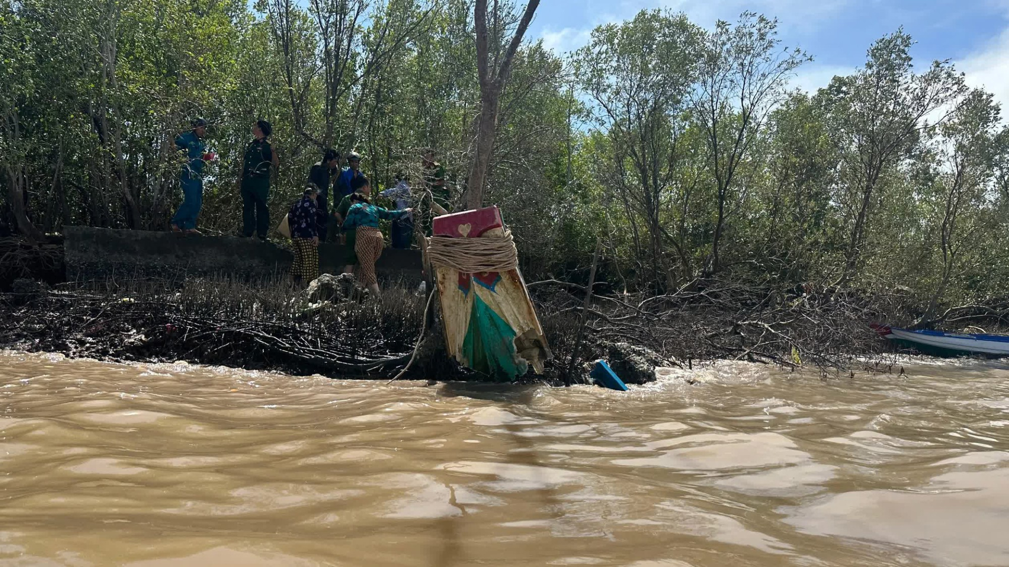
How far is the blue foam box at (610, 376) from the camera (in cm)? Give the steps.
Opposite edges: (598, 360), (624, 391)
Real size: about 36.0 cm
Size in pixels = sqrt((624 - 598)^2 + (391 - 360)^2) = 40 px
Focal length: about 640 px
Distance = focal length * real size / size in pixels = 640 * 36.0 / 40 = 576.0 cm
